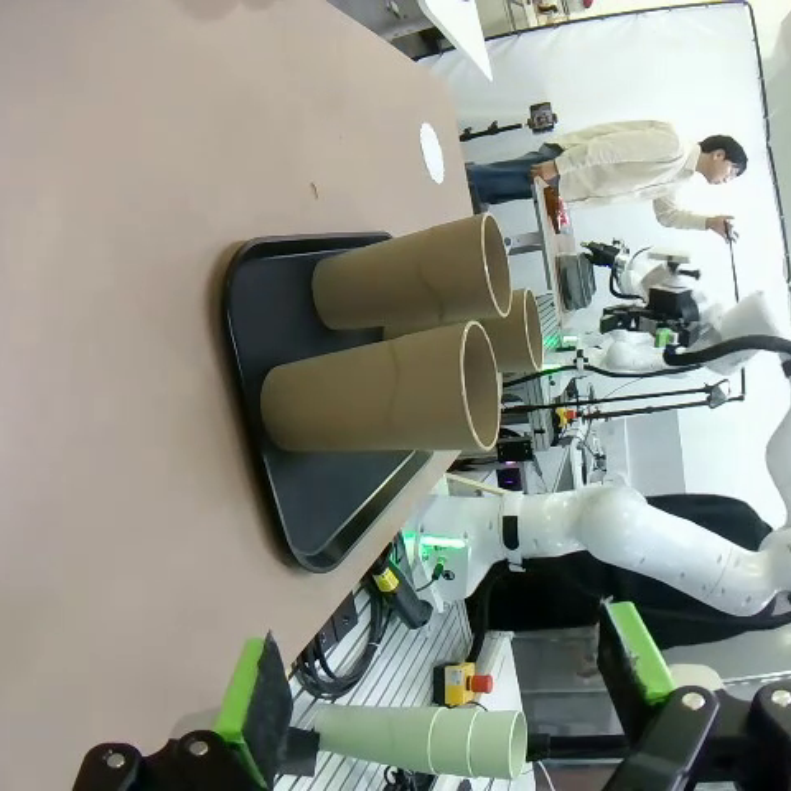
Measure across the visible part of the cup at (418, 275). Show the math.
Physical size ≈ 16.8 cm
Opposite edges: (314, 290), (506, 263)
Apparent size = √((506 − 314)² + (290 − 263)²) = 194 px
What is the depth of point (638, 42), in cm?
272.9
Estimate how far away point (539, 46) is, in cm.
283.7
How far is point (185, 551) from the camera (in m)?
0.333
